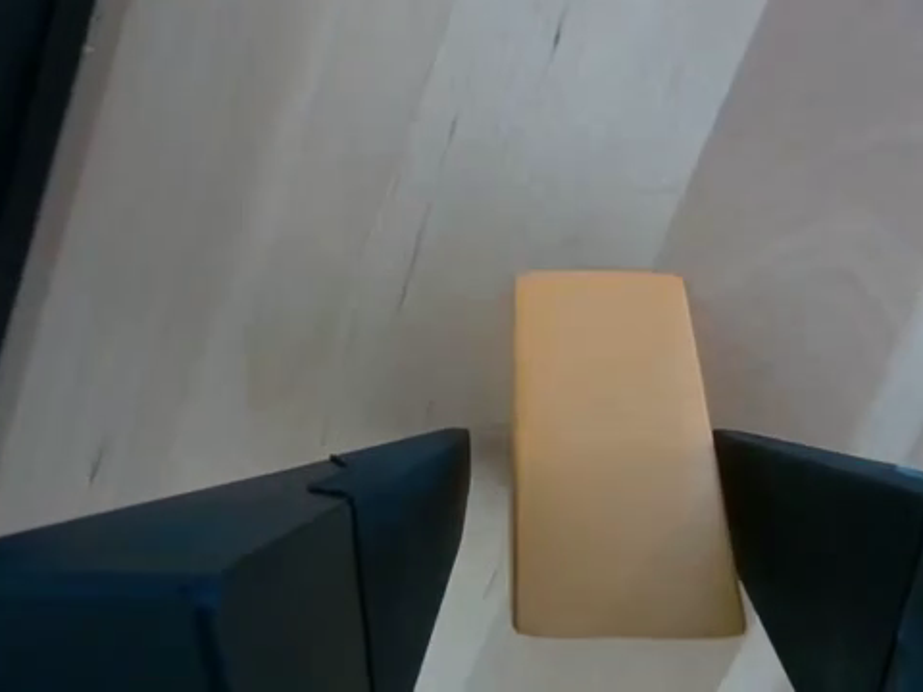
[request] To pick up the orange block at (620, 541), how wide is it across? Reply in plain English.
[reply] About 2.9 cm, judging by the image.
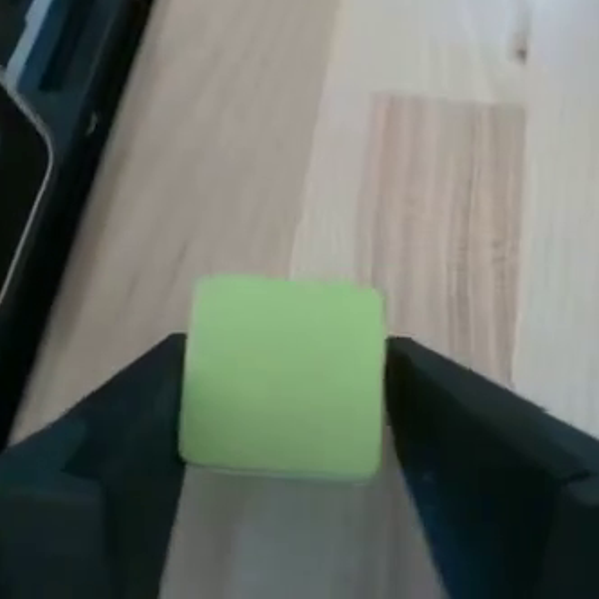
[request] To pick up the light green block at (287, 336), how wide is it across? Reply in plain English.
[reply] About 2.8 cm, judging by the image.
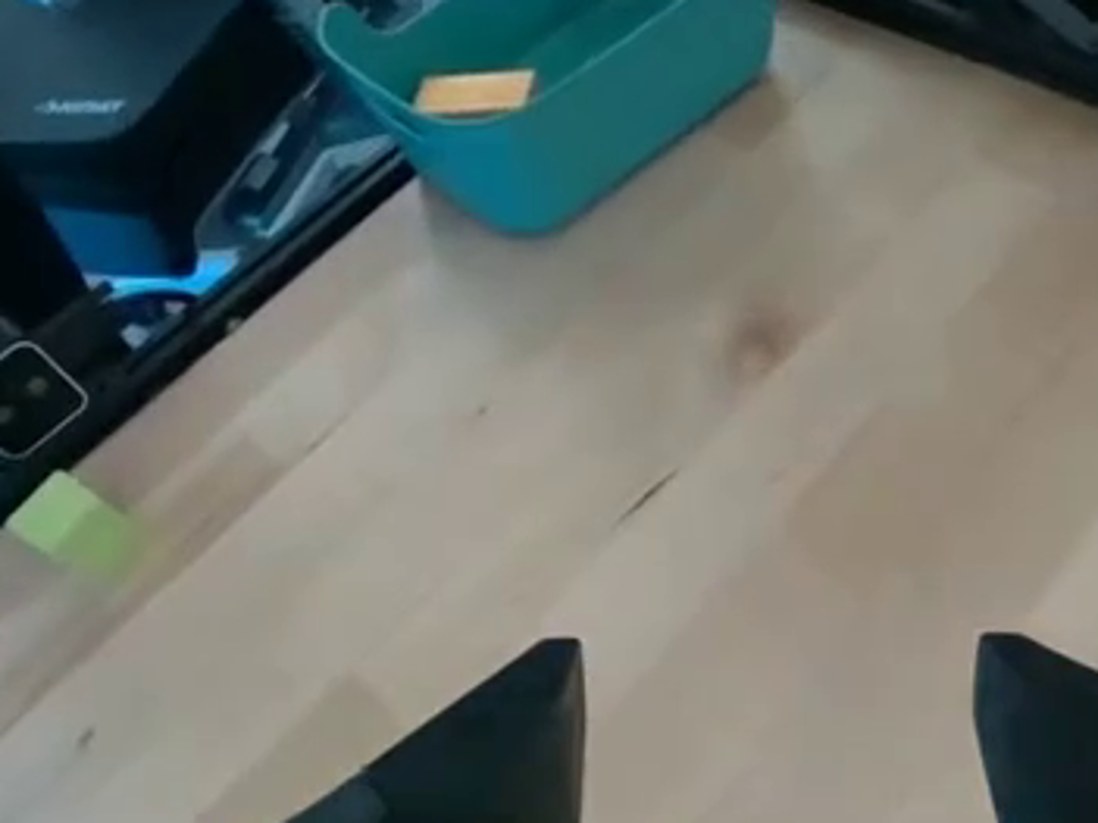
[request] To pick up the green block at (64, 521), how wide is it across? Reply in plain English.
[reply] About 2.9 cm, judging by the image.
